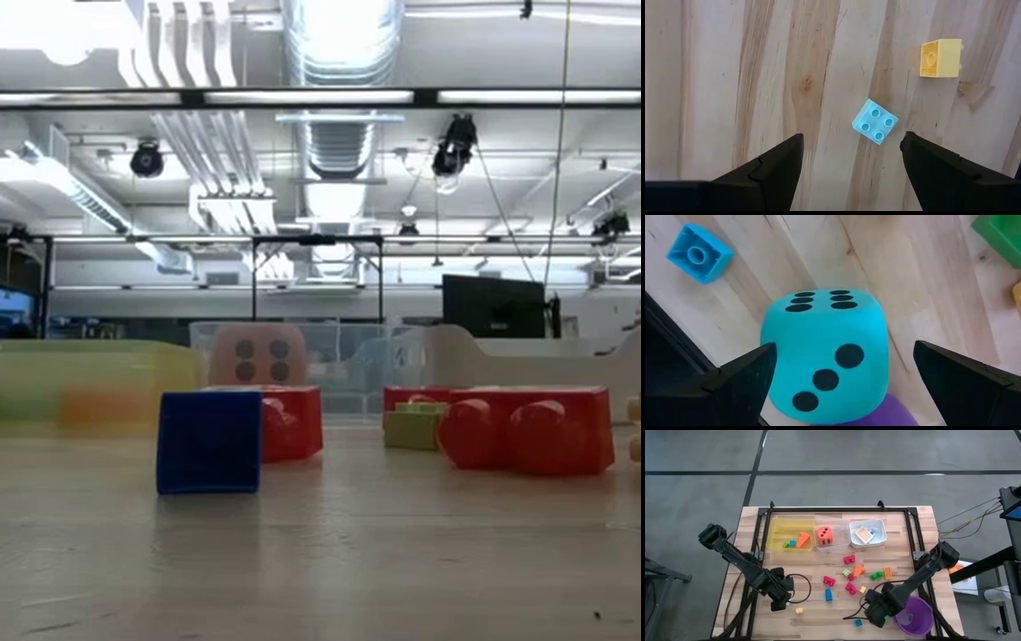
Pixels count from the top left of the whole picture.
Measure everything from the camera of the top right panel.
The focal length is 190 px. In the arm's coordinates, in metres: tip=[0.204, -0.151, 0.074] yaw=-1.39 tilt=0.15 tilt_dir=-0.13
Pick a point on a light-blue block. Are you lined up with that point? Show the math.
Light-blue block: pixel (874, 121)
Where the gripper would land: (841, 108)
Gap right in the image ≈ 0.030 m
Gap up in the image ≈ -0.009 m
Image right, in the arm's axes = (cos(yaw), sin(yaw)) = (cos(-1.39), sin(-1.39)) = (0.180, -0.984)
Image up, in the arm's axes = (-sin(yaw), cos(yaw)) = (0.984, 0.180)
Move = gap right * image right + gap up * image up = 0.030 * (0.180, -0.984) + (-0.009) * (0.984, 0.180) = (-0.003, -0.031) m
Target = tip + move = (0.204, -0.151) + (-0.003, -0.031) = (0.201, -0.182) m
Distance to move = sqrt((-0.003)^2 + (-0.031)^2) = 0.031 m
Lined up (within 0.02 m)? 0.031 >= 0.02, so no
